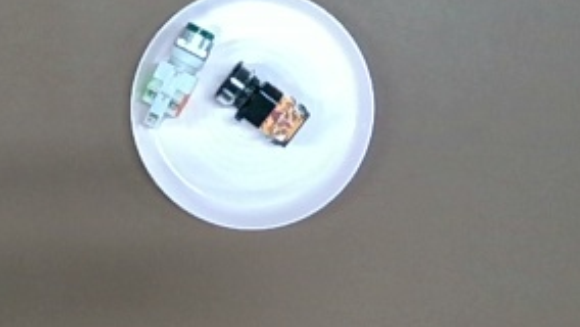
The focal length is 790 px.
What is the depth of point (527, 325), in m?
0.619
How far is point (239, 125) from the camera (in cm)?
61.8
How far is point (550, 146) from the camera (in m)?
0.603
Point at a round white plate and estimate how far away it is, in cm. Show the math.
Position in the image: (213, 164)
Endpoints: (131, 108), (372, 108)
Size in the image = 372 - 131 = 241 px
Real size ≈ 18.4 cm
Distance from the camera = focal length · real size / size in the image = 790 · 18.4 / 241 = 60.3 cm
